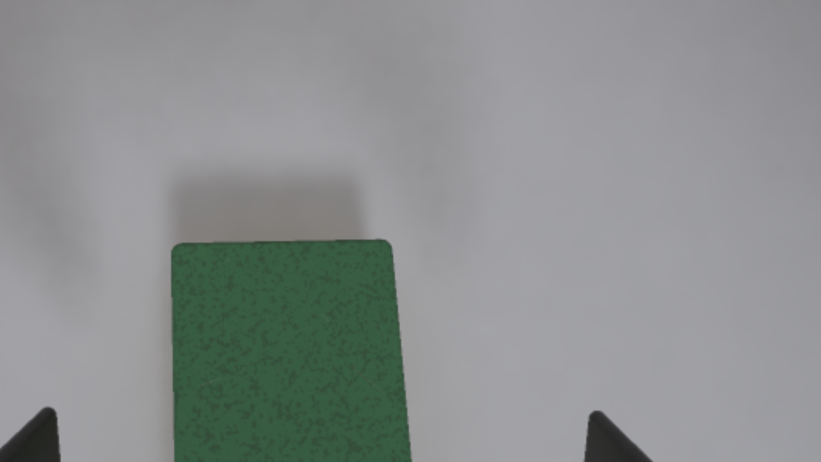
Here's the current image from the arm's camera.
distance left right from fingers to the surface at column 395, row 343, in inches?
Right: 0.7 in.
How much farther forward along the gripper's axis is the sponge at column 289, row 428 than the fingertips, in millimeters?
About 26 mm.
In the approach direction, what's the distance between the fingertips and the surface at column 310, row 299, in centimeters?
About 4.0 cm.
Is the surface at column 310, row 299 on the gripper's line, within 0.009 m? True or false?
False.
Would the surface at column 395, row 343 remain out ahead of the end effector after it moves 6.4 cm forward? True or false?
False.
